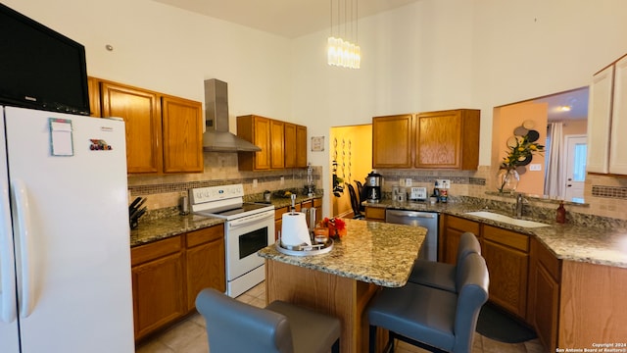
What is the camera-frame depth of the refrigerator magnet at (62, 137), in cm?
140.4
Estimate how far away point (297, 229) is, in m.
1.60
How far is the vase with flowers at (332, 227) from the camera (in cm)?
187.2
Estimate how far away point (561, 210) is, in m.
2.39
